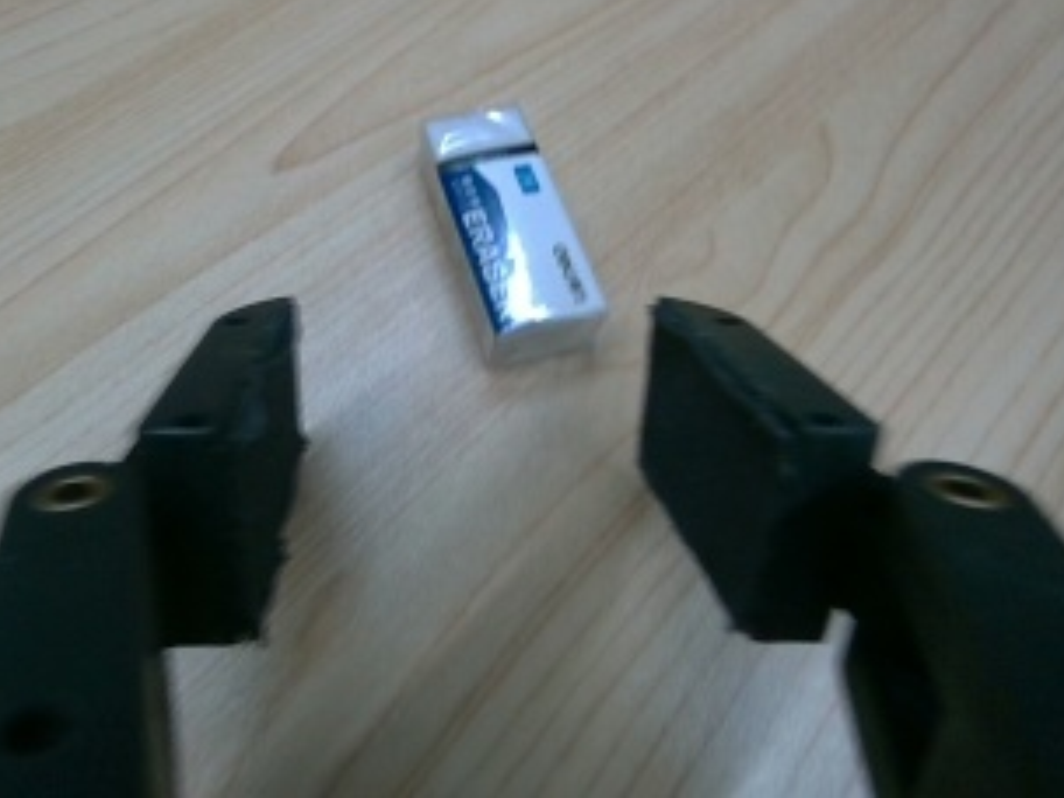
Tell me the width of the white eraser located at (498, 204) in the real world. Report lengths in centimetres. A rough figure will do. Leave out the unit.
2
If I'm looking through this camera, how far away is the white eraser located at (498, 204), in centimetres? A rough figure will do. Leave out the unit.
12
